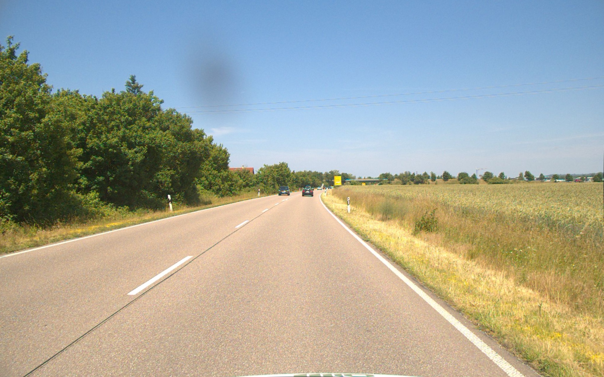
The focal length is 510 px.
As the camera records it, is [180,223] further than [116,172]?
No

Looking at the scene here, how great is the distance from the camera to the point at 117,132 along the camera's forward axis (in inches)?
1104

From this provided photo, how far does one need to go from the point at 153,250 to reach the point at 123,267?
2.55 meters

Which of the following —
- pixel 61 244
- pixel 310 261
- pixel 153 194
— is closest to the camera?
pixel 310 261

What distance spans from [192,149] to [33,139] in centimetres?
1952

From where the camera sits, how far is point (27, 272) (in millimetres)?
9202

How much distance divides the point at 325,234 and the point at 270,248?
4.17m

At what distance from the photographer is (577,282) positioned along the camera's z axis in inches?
322

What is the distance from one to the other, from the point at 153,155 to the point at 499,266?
25402 millimetres

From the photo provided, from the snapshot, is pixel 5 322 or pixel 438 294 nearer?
pixel 5 322

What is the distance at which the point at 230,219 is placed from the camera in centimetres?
2438

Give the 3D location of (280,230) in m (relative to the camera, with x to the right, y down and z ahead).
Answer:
(-0.97, 1.55, 18.47)

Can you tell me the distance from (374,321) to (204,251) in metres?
7.06

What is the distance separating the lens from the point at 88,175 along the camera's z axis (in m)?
30.2

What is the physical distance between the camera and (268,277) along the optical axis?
869 cm

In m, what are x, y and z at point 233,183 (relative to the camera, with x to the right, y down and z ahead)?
(-10.21, -0.27, 70.51)

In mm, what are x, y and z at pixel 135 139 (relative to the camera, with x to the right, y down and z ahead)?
(-9939, -2513, 29397)

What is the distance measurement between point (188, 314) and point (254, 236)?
9.65 meters

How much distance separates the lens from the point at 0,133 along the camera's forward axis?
18589 millimetres

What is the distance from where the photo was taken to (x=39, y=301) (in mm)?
6793

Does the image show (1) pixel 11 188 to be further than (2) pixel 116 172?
No

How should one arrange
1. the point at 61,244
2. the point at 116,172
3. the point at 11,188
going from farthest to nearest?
the point at 116,172 > the point at 11,188 > the point at 61,244

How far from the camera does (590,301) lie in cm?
740
